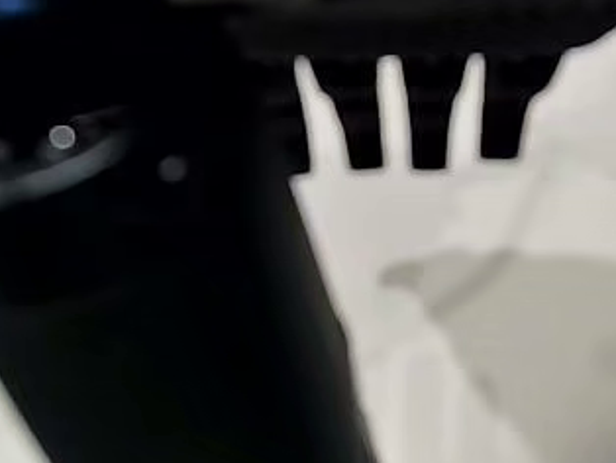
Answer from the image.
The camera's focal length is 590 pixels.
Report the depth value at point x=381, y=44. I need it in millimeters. 71 mm.
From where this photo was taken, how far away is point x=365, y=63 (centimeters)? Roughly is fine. 11 cm.
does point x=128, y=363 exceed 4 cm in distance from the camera Yes.
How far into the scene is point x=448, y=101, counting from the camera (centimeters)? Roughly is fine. 12 cm.
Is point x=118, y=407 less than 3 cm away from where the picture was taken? No.
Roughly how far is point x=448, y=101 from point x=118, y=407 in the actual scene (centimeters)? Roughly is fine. 8 cm.
